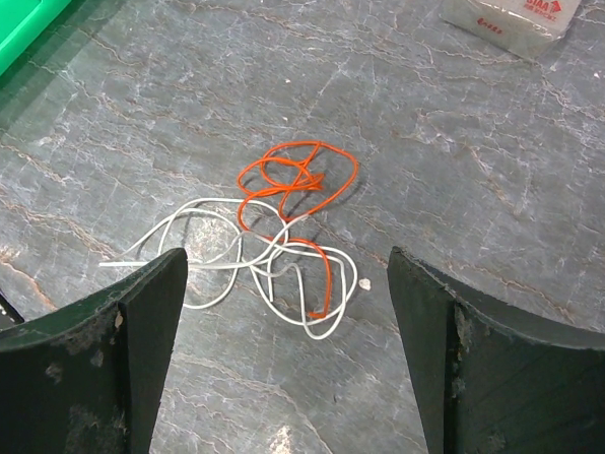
In the left-right direction, the sponge box at (520, 7) is displaced from the claw by 5.3 in to the right.
Counting only the direction the gripper points, the sponge box at (520, 7) is ahead of the jaw tips by 5.9 in.
